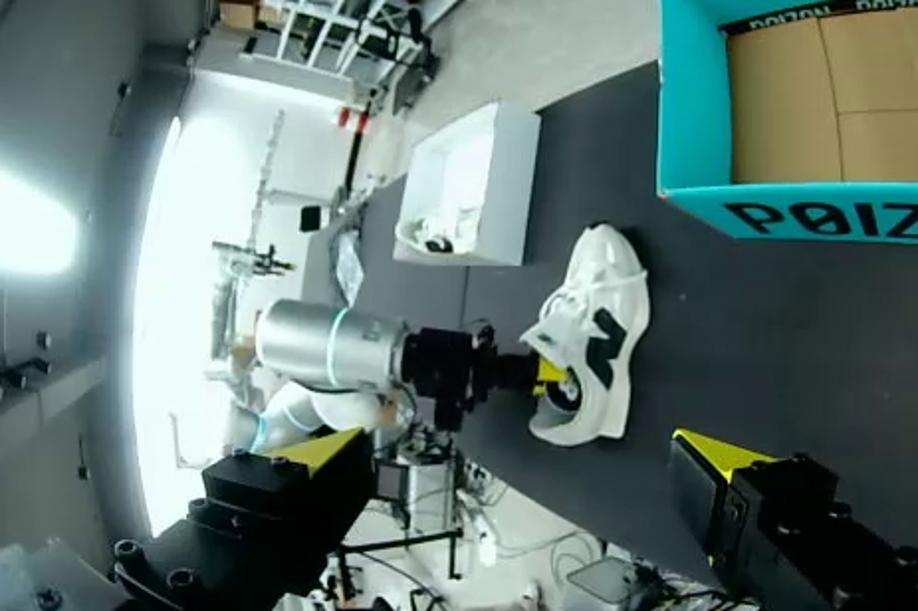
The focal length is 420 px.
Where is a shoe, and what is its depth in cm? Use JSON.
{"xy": [595, 316], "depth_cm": 50.7}
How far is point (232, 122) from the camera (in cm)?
389.1
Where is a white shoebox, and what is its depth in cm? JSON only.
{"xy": [468, 179], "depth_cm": 90.4}
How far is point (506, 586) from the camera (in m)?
1.806
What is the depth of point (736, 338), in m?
0.422
